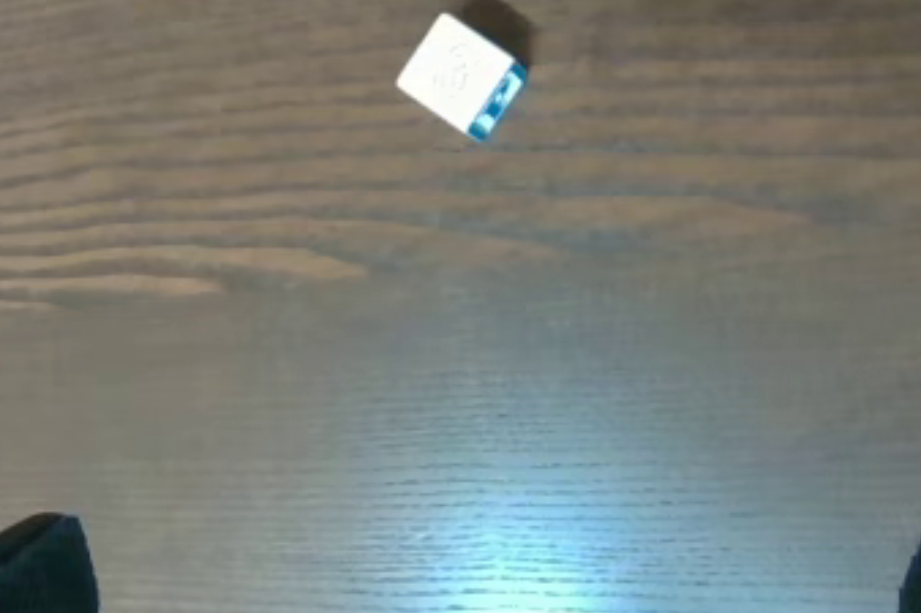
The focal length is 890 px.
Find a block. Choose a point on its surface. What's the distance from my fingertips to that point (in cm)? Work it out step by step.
Where the fingertips would meet: pixel (479, 565), depth ≈ 9.5 cm
Block: pixel (461, 77), depth ≈ 29.7 cm
Ahead = object depth - fingertip depth = 29.7 - 9.5 = 20.2 cm
Right of the fingertips ≈ -0.8 cm
Down from the fingertips ≈ -9.2 cm
Total distance = √(ahead² + right² + down²) = √(20.2² + (-0.8)² + (-9.2)²) = 22.2 cm
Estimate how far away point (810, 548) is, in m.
0.30
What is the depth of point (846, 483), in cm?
29.9
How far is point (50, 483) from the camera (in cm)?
36.6
